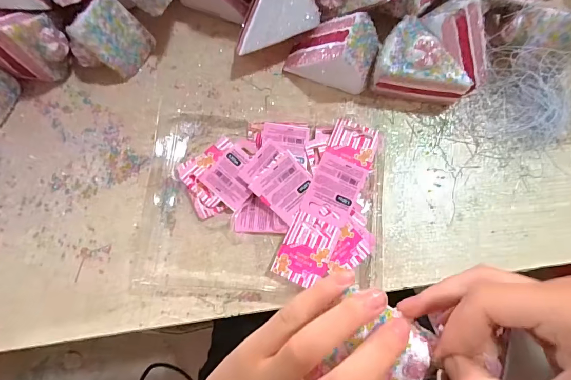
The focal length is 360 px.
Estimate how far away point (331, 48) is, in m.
0.317
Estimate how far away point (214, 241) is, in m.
0.321
